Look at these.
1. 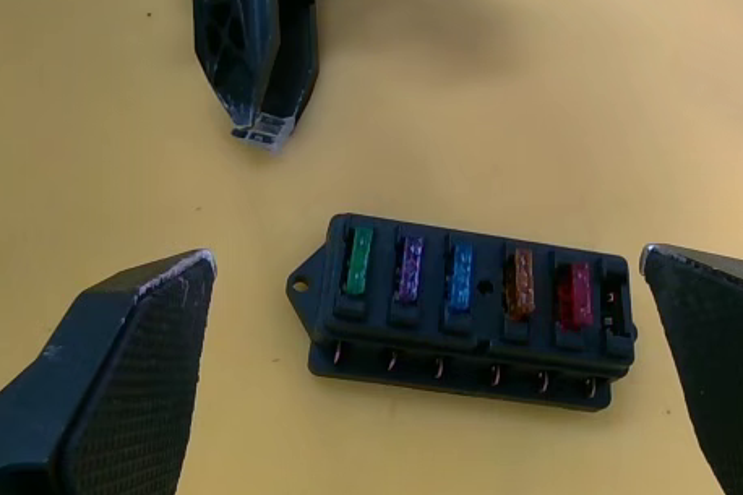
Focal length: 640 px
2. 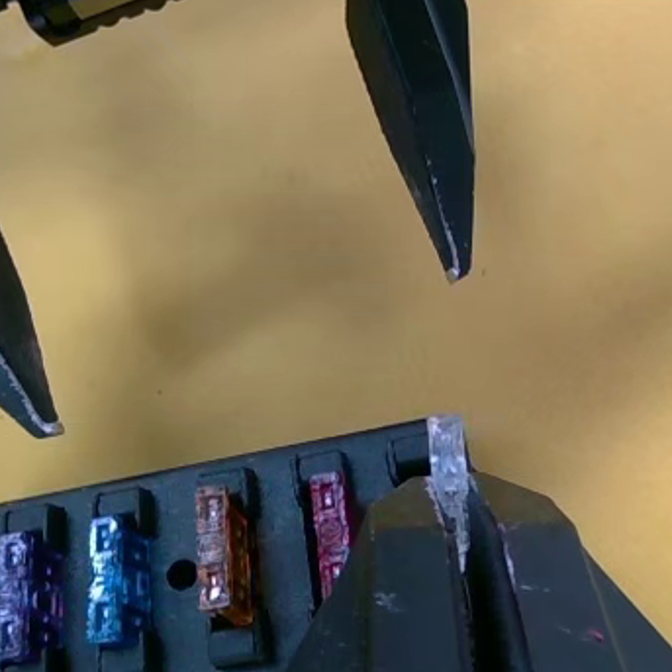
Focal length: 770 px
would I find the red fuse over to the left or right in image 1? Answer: right
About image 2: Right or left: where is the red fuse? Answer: left
